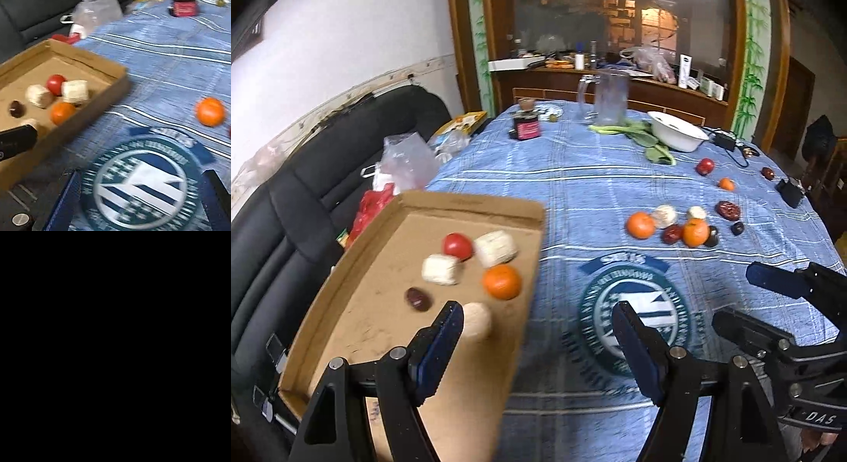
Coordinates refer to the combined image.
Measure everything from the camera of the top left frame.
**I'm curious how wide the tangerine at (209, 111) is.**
In reality, the tangerine at (209, 111) is 0.034 meters wide.

